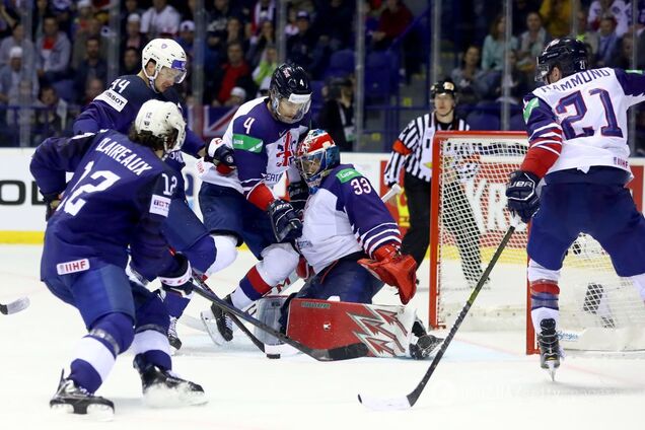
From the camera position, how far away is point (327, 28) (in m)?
19.8

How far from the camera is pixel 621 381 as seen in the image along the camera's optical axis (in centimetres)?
903

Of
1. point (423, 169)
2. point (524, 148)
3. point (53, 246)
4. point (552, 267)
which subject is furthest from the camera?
point (423, 169)

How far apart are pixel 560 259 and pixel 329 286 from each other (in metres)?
1.28

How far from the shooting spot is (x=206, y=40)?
770 inches

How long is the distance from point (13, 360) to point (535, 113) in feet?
7.16

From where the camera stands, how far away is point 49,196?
27.9 feet

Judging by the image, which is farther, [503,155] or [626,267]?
[503,155]

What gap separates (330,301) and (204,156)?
60.6 inches

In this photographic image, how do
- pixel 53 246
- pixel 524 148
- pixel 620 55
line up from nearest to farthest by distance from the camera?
pixel 53 246
pixel 524 148
pixel 620 55

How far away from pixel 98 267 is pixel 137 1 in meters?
12.8

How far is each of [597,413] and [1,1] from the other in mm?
12737

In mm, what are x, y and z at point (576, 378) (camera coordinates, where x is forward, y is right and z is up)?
(9148, 900, -580)

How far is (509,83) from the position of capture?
18266 mm

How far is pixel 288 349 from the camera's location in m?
9.84

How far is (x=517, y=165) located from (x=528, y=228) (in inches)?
62.4

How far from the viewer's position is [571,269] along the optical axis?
11.1m

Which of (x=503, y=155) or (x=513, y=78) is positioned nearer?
(x=503, y=155)

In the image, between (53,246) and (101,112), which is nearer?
(53,246)

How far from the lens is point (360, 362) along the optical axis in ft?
31.5

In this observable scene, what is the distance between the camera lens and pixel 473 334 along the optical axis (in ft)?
37.4

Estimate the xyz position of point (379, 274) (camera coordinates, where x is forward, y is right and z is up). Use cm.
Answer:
(966, 21, -22)

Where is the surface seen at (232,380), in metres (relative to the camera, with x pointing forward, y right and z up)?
(8.82, -0.31, -0.57)
